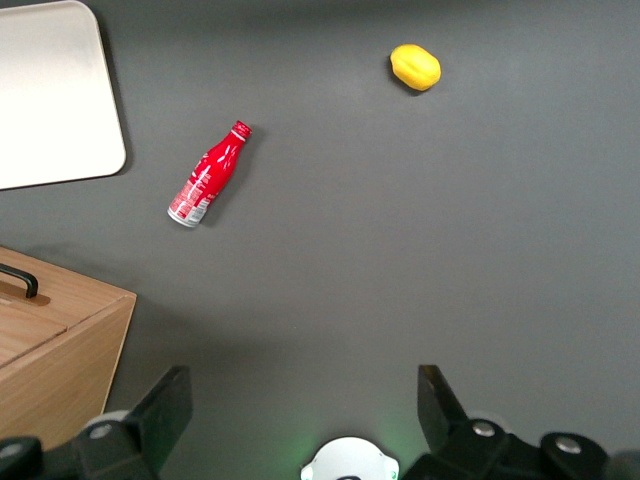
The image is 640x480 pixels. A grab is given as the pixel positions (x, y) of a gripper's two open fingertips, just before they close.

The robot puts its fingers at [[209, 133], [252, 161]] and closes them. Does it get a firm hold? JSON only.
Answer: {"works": false, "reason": "off_balance"}

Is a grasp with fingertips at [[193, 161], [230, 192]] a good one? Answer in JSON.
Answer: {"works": true}

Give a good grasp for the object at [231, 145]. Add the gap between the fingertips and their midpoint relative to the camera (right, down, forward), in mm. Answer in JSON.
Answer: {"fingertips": [[196, 161], [232, 187]], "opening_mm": 71, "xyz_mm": [-181, -109, 632]}

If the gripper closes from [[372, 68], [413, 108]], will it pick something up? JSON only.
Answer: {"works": false, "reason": "misses"}

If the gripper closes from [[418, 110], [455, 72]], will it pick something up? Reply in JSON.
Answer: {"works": false, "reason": "misses"}

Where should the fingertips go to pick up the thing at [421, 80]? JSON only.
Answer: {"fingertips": [[414, 44], [414, 95]]}

